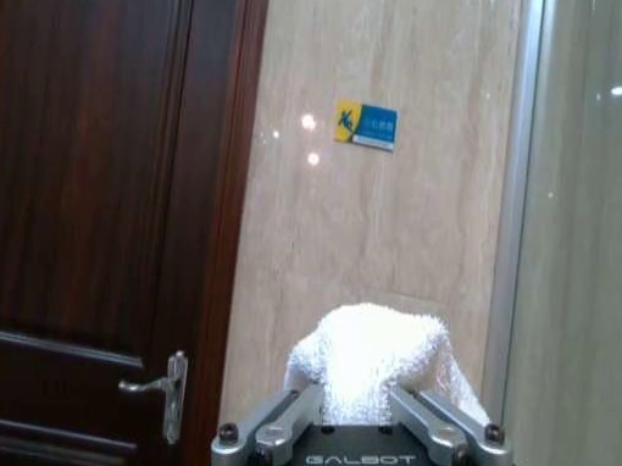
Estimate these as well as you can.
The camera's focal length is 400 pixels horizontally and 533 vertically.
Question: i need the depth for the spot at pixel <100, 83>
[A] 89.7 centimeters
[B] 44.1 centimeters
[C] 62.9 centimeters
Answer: A

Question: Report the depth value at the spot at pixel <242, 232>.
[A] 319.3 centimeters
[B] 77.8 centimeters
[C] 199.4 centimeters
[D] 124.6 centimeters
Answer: B

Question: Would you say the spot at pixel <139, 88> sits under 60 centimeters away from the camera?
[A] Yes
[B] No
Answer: B

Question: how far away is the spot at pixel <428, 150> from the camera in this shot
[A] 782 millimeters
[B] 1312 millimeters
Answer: A

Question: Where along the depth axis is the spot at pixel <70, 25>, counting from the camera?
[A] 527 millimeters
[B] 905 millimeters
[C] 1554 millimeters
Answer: B

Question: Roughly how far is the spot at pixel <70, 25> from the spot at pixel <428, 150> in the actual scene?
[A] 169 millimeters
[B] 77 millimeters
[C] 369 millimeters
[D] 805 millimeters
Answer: D

